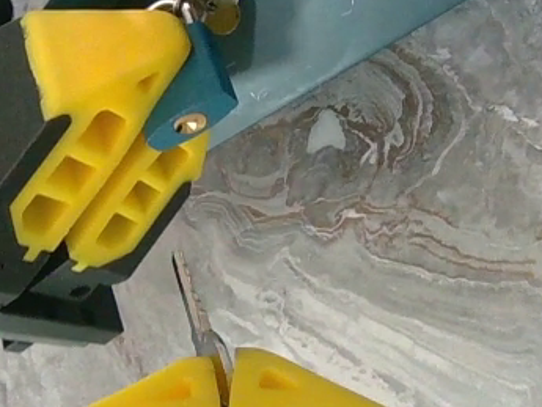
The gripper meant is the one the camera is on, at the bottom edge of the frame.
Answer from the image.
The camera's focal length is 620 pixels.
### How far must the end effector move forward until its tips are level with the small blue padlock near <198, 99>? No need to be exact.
3in.

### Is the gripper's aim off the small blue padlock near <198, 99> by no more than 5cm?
Yes.

